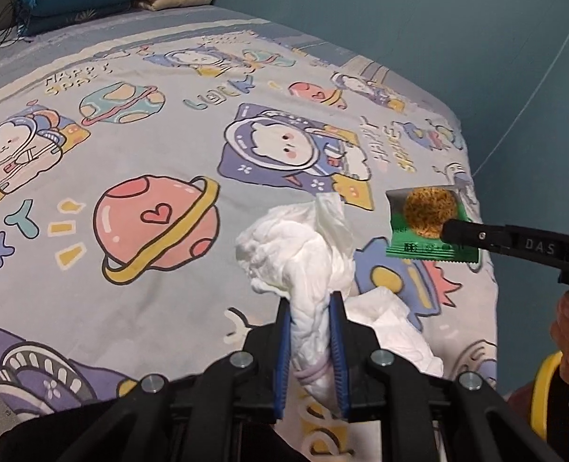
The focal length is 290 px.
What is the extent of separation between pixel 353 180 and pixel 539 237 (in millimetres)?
371

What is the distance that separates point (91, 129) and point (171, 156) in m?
0.163

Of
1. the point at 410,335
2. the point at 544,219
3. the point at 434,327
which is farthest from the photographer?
the point at 544,219

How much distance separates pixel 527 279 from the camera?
68.4 cm

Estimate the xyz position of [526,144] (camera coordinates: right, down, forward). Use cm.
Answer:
(116.9, -43.4, 99.5)

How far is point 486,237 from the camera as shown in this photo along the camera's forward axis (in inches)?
6.51

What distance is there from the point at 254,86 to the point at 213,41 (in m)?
0.406

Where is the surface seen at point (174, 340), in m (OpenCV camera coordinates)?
(-0.096, 0.094, 0.224)

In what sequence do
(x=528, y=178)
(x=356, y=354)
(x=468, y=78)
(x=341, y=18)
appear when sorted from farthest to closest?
(x=341, y=18), (x=468, y=78), (x=528, y=178), (x=356, y=354)

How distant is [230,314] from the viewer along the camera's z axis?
10.16 inches

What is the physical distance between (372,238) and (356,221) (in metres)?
0.033

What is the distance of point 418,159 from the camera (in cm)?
61.2

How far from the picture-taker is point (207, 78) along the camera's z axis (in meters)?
0.588

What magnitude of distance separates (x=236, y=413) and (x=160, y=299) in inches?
8.23

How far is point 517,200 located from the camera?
0.932m

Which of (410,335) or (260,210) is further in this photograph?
(260,210)

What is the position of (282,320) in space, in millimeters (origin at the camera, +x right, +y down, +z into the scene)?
(-1, 33, 102)

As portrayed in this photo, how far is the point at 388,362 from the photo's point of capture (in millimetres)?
72

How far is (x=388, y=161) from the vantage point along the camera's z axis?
0.553 metres

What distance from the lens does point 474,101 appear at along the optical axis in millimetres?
1260

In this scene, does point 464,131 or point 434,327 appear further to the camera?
point 464,131

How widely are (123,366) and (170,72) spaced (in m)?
0.626
